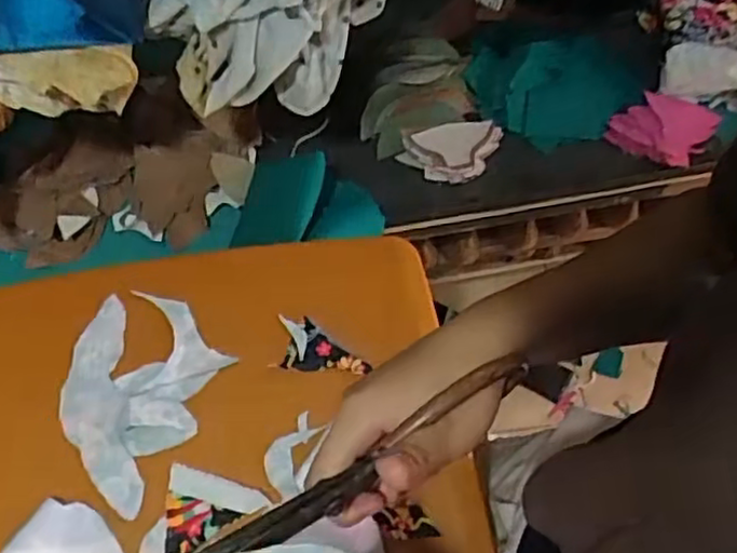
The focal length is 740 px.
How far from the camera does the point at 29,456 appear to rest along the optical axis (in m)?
0.639

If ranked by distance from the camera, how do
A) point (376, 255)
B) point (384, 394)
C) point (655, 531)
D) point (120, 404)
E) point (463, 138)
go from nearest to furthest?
point (655, 531) → point (384, 394) → point (120, 404) → point (376, 255) → point (463, 138)

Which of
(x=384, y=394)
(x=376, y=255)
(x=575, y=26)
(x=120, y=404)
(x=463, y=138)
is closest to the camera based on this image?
(x=384, y=394)

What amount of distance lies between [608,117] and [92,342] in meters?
0.590

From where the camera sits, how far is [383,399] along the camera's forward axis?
0.333 meters

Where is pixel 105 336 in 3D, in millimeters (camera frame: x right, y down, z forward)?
(-230, 52, 641)

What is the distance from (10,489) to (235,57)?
0.413 metres

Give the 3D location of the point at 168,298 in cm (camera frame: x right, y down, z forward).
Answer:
(-17.8, 2.0, 65.8)

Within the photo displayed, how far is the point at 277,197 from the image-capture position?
30.59 inches

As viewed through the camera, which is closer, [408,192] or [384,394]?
[384,394]

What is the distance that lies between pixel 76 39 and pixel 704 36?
24.37 inches

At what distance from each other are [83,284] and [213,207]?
0.188m

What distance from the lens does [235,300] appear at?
65.4 cm

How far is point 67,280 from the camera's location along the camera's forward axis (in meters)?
0.674

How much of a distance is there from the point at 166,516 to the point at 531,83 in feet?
1.946

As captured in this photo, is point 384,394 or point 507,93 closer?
point 384,394

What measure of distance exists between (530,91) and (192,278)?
1.429ft

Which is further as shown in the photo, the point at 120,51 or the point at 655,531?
the point at 120,51

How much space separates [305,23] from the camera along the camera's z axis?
57.8cm

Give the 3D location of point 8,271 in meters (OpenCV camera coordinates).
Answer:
(-0.389, -0.005, 0.790)

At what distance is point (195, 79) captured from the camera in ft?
2.027

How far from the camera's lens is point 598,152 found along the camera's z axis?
82.1cm

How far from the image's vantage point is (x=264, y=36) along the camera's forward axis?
59.4 centimetres
